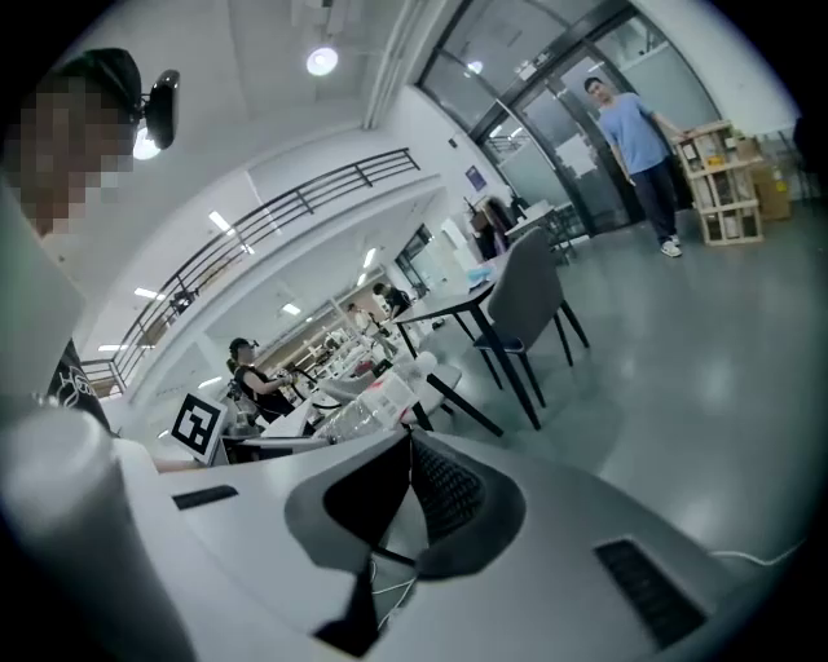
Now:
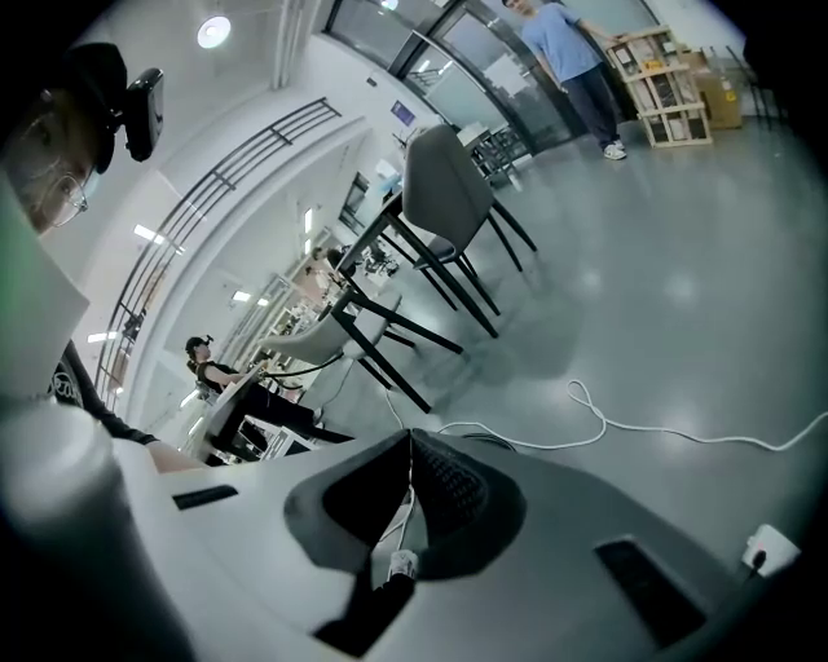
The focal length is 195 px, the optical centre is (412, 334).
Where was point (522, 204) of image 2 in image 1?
[576, 290]
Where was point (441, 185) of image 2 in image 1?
[526, 290]
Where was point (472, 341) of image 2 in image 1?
[514, 428]
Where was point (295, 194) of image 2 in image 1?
[364, 232]
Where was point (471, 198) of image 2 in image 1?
[547, 303]
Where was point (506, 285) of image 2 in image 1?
[555, 377]
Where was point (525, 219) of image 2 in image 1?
[580, 308]
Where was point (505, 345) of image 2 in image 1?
[546, 440]
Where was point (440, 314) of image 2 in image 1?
[484, 389]
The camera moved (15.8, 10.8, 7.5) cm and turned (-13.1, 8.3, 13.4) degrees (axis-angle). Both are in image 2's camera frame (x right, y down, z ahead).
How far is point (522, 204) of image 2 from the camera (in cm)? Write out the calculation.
Same point in image 1: (576, 290)
Lens distortion: too large to triangulate
Depth by eye ≈ 145.9 cm
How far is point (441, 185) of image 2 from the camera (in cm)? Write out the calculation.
Same point in image 1: (526, 290)
Lens distortion: too large to triangulate
Depth by eye ≈ 55.8 cm
